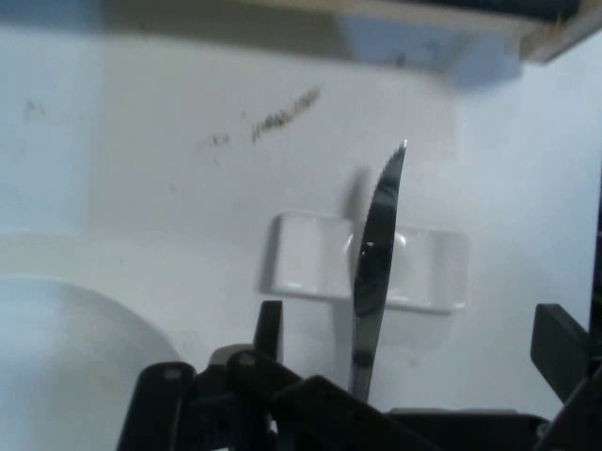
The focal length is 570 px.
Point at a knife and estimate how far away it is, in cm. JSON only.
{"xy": [375, 255], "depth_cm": 27.4}
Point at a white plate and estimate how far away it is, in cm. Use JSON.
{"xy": [66, 357], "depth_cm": 26.8}
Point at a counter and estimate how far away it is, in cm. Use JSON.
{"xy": [274, 116], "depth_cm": 29.6}
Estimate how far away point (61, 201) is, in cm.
28.0
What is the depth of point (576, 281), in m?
0.31
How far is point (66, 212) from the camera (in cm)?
27.9
